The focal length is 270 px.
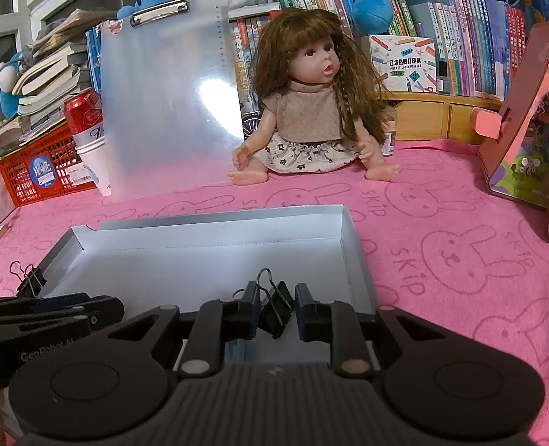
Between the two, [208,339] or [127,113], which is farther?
[127,113]

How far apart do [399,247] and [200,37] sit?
39.5 centimetres

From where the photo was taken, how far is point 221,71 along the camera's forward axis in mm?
356

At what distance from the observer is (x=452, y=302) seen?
0.540ft

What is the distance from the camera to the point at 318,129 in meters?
0.341

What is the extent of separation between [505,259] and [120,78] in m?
0.550

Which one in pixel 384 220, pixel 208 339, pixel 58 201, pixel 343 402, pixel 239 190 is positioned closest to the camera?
pixel 343 402

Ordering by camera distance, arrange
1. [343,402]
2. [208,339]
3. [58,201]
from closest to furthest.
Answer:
[343,402]
[208,339]
[58,201]

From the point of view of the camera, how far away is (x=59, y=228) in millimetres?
334

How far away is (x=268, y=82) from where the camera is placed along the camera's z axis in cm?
32.2

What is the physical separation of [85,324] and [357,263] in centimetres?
16.8

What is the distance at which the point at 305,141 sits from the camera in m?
0.355

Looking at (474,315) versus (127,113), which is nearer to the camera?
(474,315)

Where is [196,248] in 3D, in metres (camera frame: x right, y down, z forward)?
(-0.072, 0.023, 0.243)

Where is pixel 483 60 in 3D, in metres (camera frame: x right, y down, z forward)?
(0.395, -0.309, 0.335)

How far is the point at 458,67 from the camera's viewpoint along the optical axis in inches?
13.28

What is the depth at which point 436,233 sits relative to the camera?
22.7 centimetres

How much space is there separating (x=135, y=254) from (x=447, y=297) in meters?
0.277

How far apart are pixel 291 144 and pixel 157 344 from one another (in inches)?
13.38

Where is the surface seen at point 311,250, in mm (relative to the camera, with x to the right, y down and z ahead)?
(30, 22, 224)

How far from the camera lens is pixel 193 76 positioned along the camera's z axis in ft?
1.166

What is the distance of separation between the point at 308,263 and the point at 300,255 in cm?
1.2

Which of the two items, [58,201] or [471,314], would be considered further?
[58,201]
